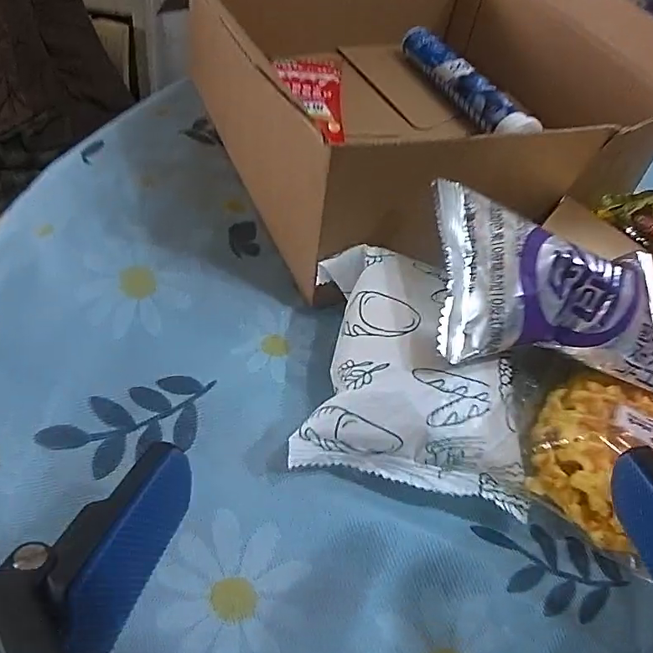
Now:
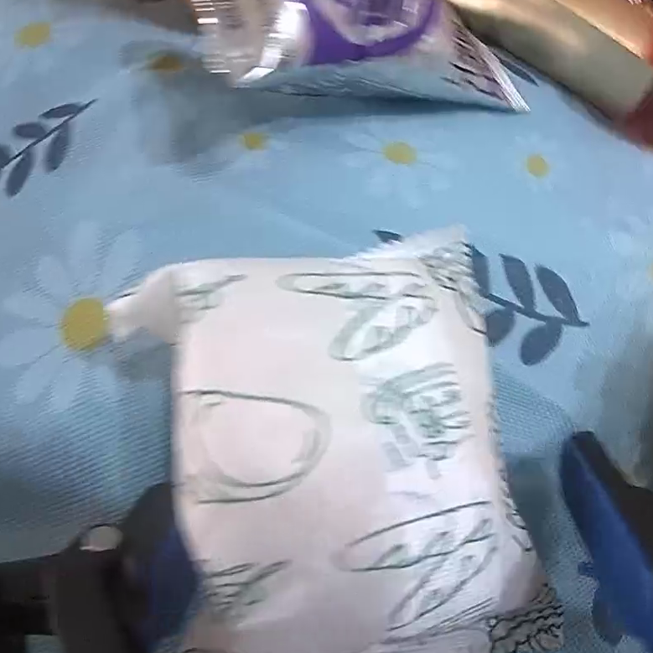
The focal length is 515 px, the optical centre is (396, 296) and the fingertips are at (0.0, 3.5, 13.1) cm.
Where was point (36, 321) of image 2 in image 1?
[187, 593]
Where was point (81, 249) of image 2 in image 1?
[223, 534]
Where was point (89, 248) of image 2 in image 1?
[230, 534]
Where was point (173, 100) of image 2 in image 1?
[291, 394]
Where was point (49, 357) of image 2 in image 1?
[204, 624]
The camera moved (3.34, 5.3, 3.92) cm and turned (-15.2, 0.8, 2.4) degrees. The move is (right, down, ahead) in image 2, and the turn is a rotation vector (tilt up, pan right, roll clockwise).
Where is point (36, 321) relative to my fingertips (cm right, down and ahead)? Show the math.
In image 1: (187, 593)
Lens distortion: too large to triangulate
Depth by eye ≈ 11.6 cm
Right of the camera ≈ -9.9 cm
Down from the camera ≈ 0.7 cm
From the fingertips = (right, down, depth) − fingertips = (-9.9, 0.7, 11.6) − (0.0, 3.5, 13.1) = (-9.9, -2.8, -1.5) cm
Is that point where the fingertips would close? no
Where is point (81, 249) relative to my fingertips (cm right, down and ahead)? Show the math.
In image 1: (223, 534)
Lens distortion: too large to triangulate
Depth by eye ≈ 12.7 cm
Right of the camera ≈ -9.0 cm
Down from the camera ≈ -1.3 cm
From the fingertips = (right, down, depth) − fingertips = (-9.0, -1.3, 12.7) − (0.0, 3.5, 13.1) = (-9.0, -4.8, -0.4) cm
Is that point where the fingertips would close? no
